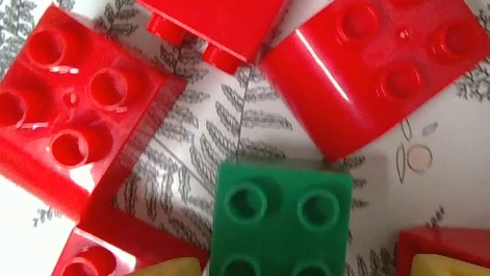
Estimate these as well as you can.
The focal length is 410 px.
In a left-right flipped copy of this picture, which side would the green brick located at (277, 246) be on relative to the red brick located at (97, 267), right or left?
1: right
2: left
2

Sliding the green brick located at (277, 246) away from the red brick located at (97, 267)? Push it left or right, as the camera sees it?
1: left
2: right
2

